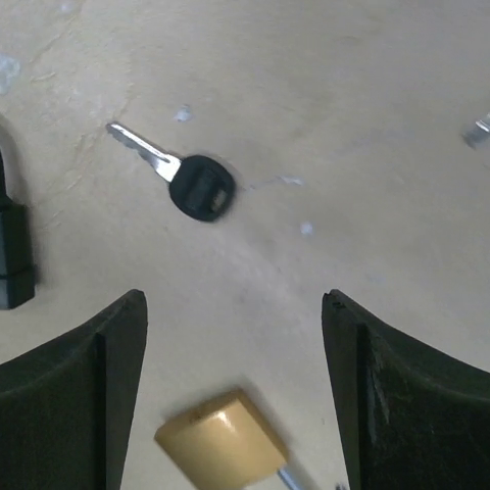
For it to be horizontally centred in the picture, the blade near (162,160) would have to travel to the right.
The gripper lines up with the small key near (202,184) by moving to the left.
